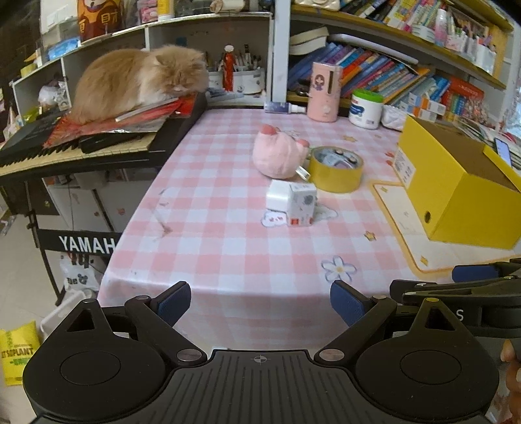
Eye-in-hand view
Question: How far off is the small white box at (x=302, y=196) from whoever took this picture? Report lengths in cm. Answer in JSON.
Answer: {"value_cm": 28.4}

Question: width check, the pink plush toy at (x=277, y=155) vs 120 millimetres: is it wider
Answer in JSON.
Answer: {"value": false}

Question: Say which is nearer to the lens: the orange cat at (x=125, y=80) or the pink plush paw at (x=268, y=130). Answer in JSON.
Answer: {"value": "pink plush paw"}

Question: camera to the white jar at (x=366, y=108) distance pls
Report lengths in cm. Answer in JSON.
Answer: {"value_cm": 57.6}

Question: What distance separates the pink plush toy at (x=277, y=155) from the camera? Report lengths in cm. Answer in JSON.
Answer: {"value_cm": 34.5}

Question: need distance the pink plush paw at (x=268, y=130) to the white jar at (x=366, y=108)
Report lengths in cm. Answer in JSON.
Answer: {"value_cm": 41.2}

